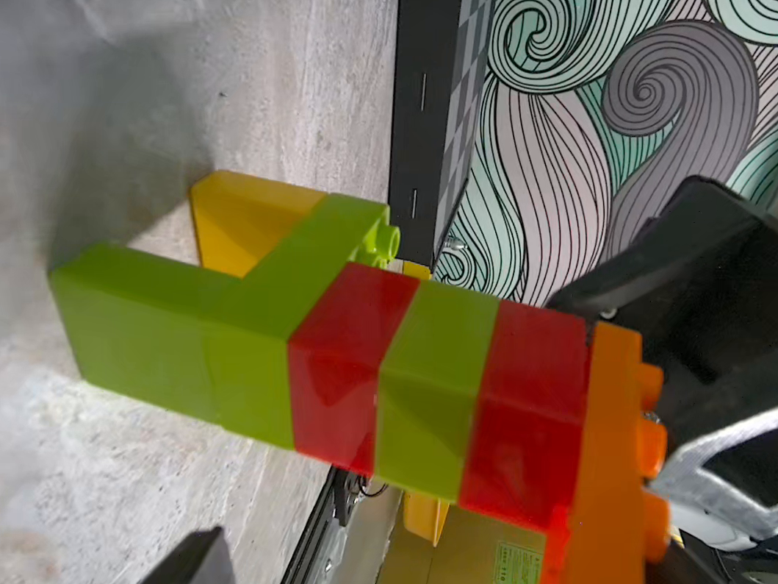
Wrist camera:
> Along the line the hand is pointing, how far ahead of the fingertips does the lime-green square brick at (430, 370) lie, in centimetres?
1.2 cm.
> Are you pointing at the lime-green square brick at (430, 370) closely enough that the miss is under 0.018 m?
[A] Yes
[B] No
[B]
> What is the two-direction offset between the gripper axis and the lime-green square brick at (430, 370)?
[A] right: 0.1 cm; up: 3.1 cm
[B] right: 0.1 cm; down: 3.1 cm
[A]
